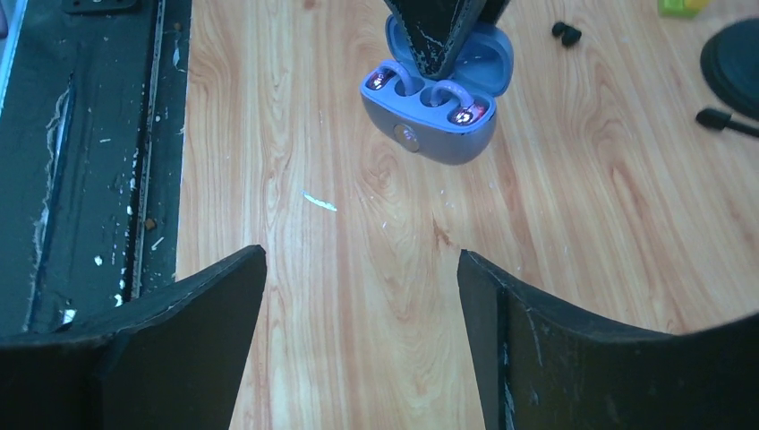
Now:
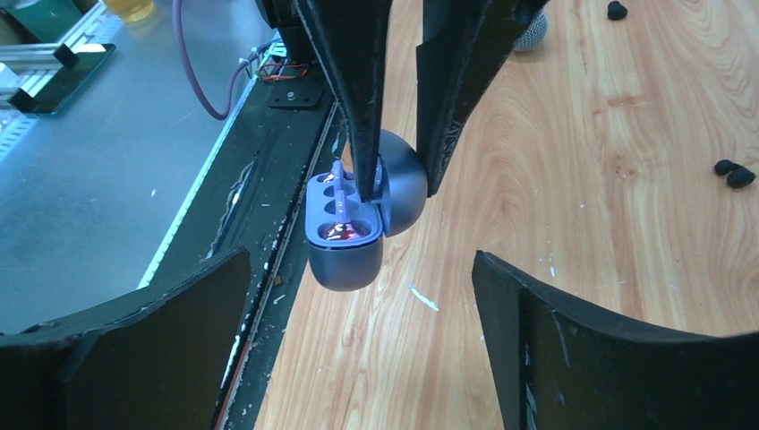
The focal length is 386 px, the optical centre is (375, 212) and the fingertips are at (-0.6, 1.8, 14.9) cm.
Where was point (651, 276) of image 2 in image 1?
[516, 136]
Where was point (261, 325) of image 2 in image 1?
[145, 276]
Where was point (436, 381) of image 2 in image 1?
[349, 276]
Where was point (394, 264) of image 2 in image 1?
[280, 175]
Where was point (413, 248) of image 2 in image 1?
[296, 154]
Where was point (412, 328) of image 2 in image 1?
[314, 234]
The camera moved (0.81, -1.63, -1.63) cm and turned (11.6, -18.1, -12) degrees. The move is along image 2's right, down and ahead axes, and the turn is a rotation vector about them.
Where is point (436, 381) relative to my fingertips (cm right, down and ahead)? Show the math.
Same point in image 1: (349, 276)
Lens distortion: small
With the camera's turn undone = (349, 276) rotated by (-11.6, 18.1, 12) degrees = (452, 369)
Shift in x = 452 - 436 = 16 px
Pixels from centre = 452 - 375 = 77 px
Depth = (focal length × move right - pixels from centre × move ahead) / shift = (386 × 0.81 - 77 × (-1.63)) / 16 = (312.66 - (-125.51)) / 16 = 438.17 / 16 = 27.4 cm
Right of the camera = (x - centre x) × depth / focal length = (436 - 375) × 27.4 / 386 = 4.3 cm
Down from the camera = (y - centre y) × depth / focal length = (381 - 212) × 27.4 / 386 = 12.0 cm
Offset = (right, down, depth) - fingertips = (4.3, 12.0, 27.4) - (-0.6, 1.8, 14.9) = (4.9, 10.2, 12.5) cm
Between the fingers? no
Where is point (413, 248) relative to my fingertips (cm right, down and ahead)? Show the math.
Same point in image 1: (296, 154)
Lens distortion: small
With the camera's turn undone = (296, 154) rotated by (-11.6, 18.1, 12) degrees = (424, 231)
Shift in y = 231 - 248 = -17 px
Pixels from centre = 231 - 212 = 19 px
Depth = (focal length × move down - pixels from centre × move ahead) / shift = (386 × (-1.63) - 19 × (-1.63)) / (-17) = (-629.18 - (-30.97)) / (-17) = -598.21 / (-17) = 35.2 cm
Right of the camera = (x - centre x) × depth / focal length = (413 - 375) × 35.2 / 386 = 3.5 cm
Down from the camera = (y - centre y) × depth / focal length = (248 - 212) × 35.2 / 386 = 3.3 cm
Offset = (right, down, depth) - fingertips = (3.5, 3.3, 35.2) - (-0.6, 1.8, 14.9) = (4.1, 1.5, 20.3) cm
Between the fingers? no
